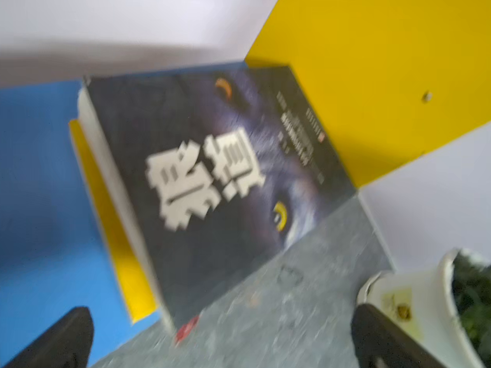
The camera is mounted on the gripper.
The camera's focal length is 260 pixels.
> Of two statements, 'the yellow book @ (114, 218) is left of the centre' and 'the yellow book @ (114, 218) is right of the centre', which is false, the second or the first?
The second
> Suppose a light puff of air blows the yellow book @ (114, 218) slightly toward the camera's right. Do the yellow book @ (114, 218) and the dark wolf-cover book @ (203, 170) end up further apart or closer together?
Closer together
